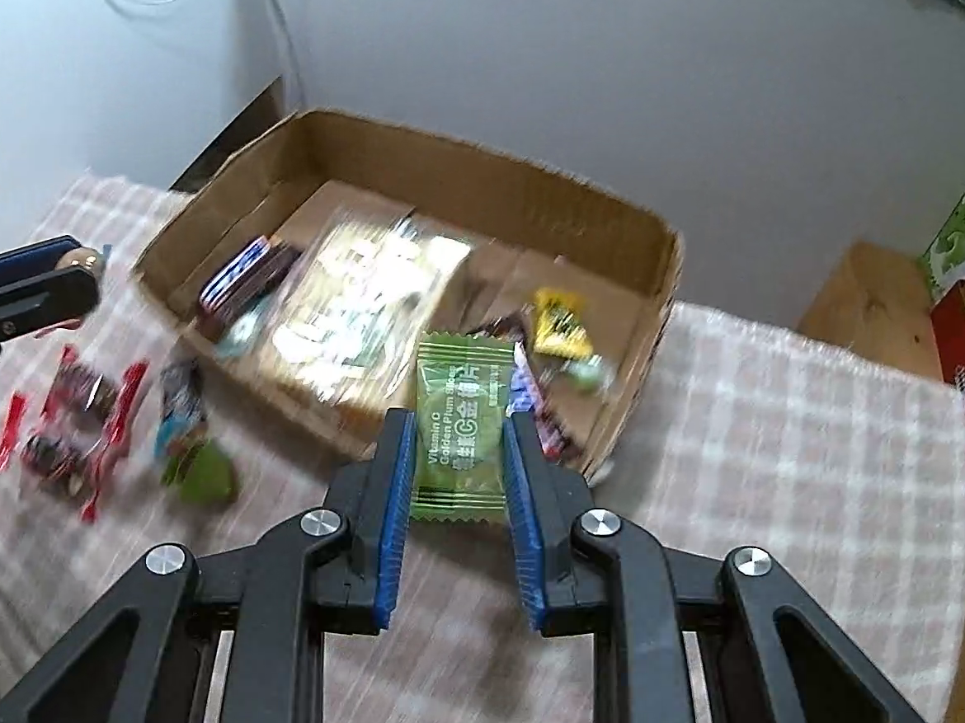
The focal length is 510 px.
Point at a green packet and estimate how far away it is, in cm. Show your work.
Location: (460, 373)
Edges: (460, 519), (466, 336)
Size in the image = √((466 - 460)² + (519 - 336)²) = 183 px
Actual size ≈ 4.7 cm
Distance = focal length · actual size / size in the image = 510 · 4.7 / 183 = 13.1 cm
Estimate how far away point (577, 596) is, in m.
0.067
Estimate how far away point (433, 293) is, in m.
0.253
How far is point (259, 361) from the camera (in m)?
0.235
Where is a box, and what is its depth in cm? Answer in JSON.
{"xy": [534, 223], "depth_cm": 28.8}
